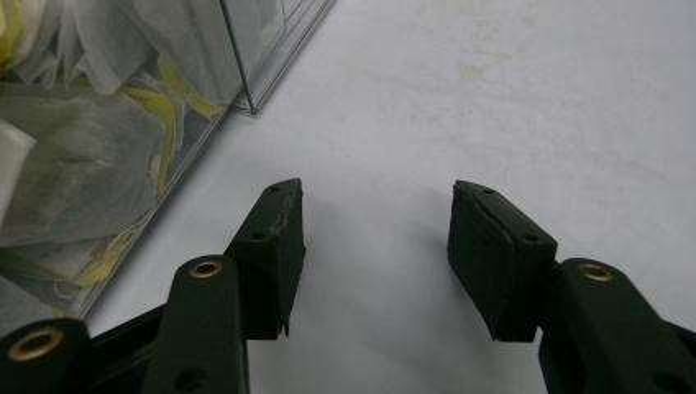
Operator: Which object lies further away from the lens, the point at (590, 112) or the point at (253, 212)?
A) the point at (253, 212)
B) the point at (590, 112)
Robot: B
Operator: Which is nearer to the camera, would you say: the point at (381, 123) or the point at (163, 189)?
A) the point at (163, 189)
B) the point at (381, 123)
Robot: A
Operator: does the box wall seen at (194, 163) sit further than 0.08 m away from the lens
A) Yes
B) No
Robot: A
